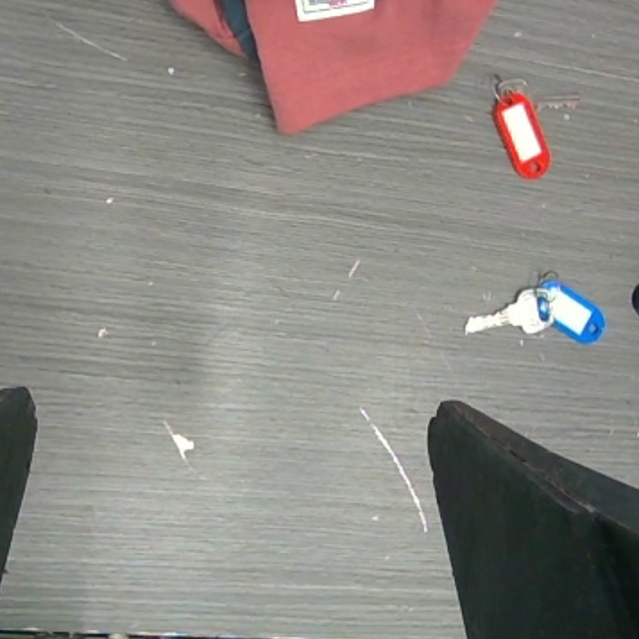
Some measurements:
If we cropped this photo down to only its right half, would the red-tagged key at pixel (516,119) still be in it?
yes
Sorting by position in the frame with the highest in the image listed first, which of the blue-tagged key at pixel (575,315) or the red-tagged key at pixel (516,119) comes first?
the red-tagged key
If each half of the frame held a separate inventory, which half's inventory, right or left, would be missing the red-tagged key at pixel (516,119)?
left
